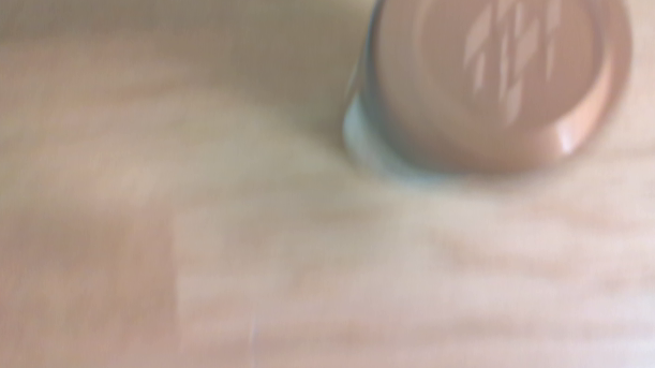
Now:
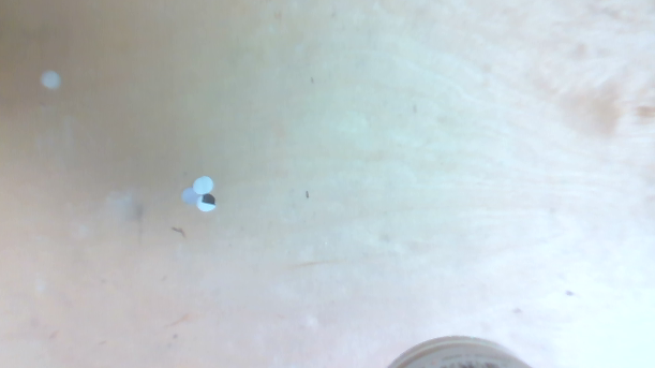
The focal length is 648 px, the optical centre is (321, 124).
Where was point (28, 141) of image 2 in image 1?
out of view
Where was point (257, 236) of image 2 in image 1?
out of view
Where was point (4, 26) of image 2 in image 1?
out of view
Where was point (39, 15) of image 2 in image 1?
out of view
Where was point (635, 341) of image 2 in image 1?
out of view
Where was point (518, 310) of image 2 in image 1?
out of view
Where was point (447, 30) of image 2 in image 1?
out of view
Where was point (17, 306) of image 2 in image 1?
out of view
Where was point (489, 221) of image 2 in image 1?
out of view
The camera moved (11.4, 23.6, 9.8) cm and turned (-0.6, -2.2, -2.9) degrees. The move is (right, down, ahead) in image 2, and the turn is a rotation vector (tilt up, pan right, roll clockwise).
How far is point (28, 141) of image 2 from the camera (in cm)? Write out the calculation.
In image 1: out of view, so can't triangulate
Depth by eye ≈ 29.7 cm
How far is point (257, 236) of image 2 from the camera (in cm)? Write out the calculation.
In image 1: out of view, so can't triangulate
Depth by eye ≈ 29.4 cm
